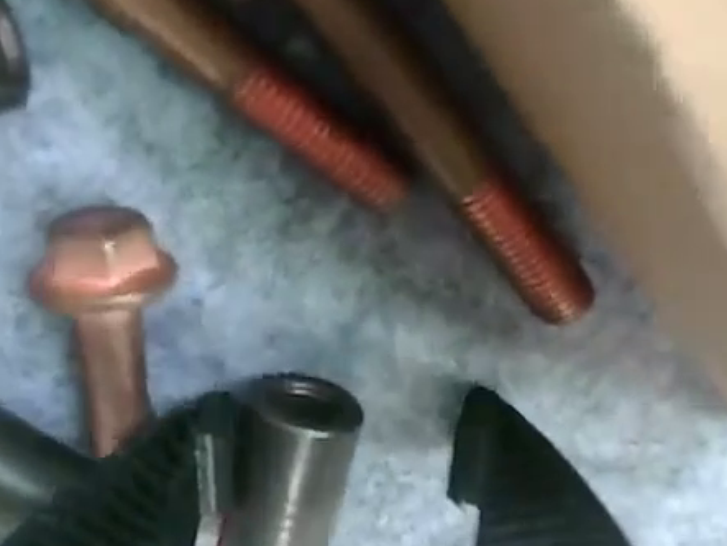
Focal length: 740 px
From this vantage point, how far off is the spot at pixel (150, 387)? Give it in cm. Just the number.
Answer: 11.8
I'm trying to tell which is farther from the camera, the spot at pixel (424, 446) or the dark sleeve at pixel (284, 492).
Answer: spot at pixel (424, 446)
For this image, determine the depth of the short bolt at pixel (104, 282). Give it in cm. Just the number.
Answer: 10.0
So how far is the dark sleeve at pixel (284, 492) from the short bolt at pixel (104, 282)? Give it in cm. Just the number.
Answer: 4.0
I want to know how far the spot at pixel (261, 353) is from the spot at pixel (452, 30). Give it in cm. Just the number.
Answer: 5.7
